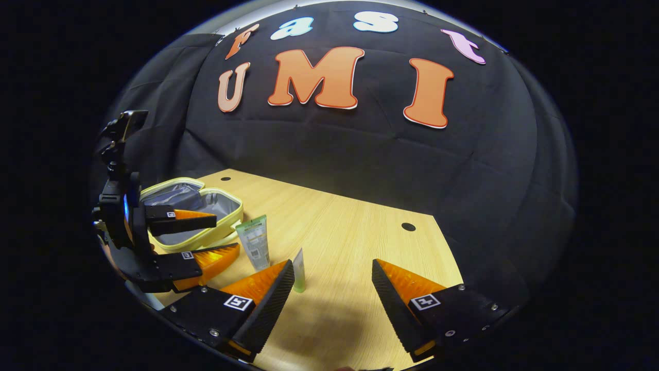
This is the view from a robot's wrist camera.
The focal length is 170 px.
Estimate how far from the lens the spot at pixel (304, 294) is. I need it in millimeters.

around 256 mm

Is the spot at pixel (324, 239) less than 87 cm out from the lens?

yes

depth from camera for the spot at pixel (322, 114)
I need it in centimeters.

around 54.4 cm

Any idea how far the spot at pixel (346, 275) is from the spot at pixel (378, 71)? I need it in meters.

around 0.690 m

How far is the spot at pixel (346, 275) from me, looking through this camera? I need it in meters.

around 0.320 m

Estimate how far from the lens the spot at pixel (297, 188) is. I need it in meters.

around 0.722 m

